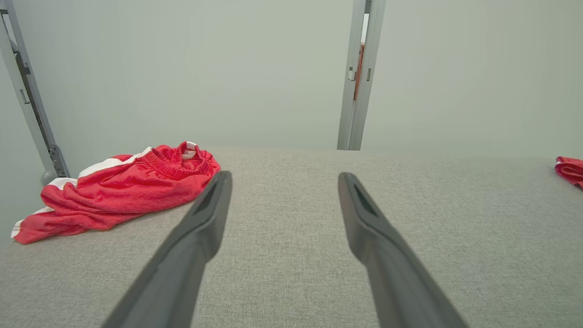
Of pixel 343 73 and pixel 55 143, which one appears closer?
pixel 343 73

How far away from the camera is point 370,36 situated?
74.2 cm

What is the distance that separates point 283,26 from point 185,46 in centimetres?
28.7

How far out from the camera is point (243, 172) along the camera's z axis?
0.441 meters

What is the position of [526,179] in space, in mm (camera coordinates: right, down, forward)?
(402, 27, 463)

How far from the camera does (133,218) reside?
319 mm

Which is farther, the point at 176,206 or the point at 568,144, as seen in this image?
the point at 568,144

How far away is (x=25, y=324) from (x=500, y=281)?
0.446 m

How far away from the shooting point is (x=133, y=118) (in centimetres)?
83.9

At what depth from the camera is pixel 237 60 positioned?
30.05 inches

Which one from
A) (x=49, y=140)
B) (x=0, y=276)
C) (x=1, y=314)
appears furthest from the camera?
(x=49, y=140)

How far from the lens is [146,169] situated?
0.379 m

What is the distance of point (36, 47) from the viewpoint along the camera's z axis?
0.732 m

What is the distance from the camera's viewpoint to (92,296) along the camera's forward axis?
0.230 m

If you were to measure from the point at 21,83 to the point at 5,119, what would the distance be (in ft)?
0.325

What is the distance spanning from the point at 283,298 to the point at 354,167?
0.931 ft

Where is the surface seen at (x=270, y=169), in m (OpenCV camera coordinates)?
(-0.036, 0.010, 0.451)

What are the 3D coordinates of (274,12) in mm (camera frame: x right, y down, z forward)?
(-45, -411, 711)

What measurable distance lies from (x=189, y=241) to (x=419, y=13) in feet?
2.808

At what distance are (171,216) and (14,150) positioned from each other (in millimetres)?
589

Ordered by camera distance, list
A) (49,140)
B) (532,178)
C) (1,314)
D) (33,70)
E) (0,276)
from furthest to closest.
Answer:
(49,140), (33,70), (532,178), (0,276), (1,314)

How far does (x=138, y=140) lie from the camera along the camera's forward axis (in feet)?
2.860

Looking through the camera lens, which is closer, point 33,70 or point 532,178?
point 532,178
